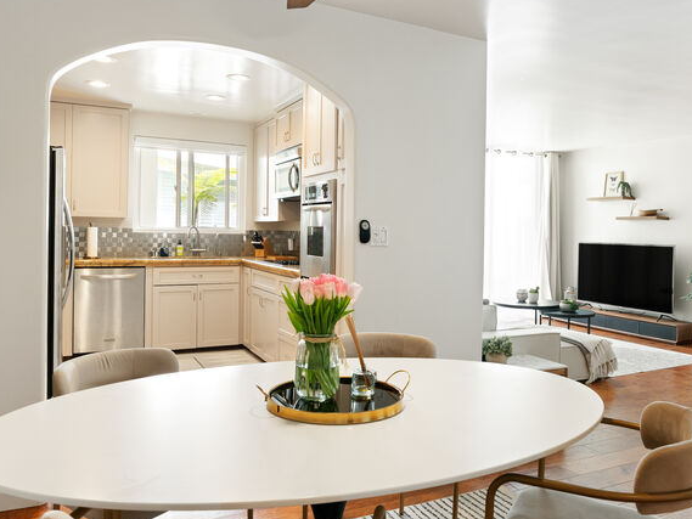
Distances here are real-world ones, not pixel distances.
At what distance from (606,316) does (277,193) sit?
15.1ft

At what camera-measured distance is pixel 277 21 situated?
3.11 metres

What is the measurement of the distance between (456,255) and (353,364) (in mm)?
1583

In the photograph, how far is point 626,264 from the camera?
7.67 meters

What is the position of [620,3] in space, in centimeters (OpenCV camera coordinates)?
(142, -132, 300)

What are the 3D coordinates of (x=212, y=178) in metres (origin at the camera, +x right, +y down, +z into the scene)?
(-1.46, -0.91, 6.74)

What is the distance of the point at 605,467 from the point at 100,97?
16.8ft

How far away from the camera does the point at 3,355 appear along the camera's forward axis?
2.67m

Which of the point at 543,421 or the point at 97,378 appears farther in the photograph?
the point at 97,378

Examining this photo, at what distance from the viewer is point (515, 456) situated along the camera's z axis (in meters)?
1.30

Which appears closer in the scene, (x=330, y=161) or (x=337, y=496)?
(x=337, y=496)

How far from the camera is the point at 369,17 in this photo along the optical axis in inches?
131

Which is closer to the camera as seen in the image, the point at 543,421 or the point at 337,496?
the point at 337,496

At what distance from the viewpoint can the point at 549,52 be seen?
3.94 m

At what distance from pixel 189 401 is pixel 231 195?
5.34 metres

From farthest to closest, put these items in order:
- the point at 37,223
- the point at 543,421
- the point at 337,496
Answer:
1. the point at 37,223
2. the point at 543,421
3. the point at 337,496

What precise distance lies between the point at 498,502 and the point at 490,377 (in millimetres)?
1077

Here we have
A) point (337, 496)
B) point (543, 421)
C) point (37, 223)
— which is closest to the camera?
point (337, 496)

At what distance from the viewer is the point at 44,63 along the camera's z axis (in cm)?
266

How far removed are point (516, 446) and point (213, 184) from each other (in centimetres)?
582

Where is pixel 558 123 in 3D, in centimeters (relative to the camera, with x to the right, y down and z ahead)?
(235, -151, 652)

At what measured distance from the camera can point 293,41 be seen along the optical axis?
315 cm

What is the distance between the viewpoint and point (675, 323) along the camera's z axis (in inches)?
273
